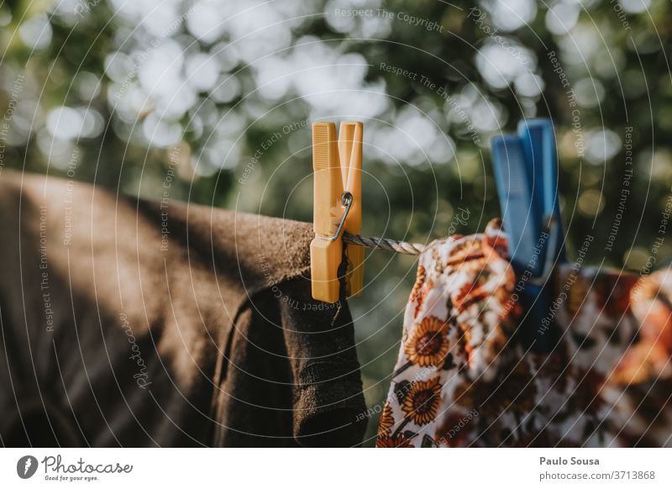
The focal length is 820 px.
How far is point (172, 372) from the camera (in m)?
0.376
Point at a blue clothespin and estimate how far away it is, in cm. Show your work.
Pixel: (531, 223)
Edge pixels: (524, 120), (541, 350)
Size in the image = sqrt((541 - 524)^2 + (350 - 120)^2) = 231 px
Physical size ≈ 7.7 cm
Depth = focal length * physical size / size in the image = 820 * 7.7 / 231 = 27.3 cm
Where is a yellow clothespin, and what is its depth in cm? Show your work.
Pixel: (337, 209)
Edge pixels: (333, 302), (343, 122)
Size in the image = sqrt((343 - 333)^2 + (302 - 122)^2) = 180 px
Physical size ≈ 7.0 cm
Depth = focal length * physical size / size in the image = 820 * 7.0 / 180 = 31.9 cm
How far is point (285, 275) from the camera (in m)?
0.340
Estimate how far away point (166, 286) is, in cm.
37.8
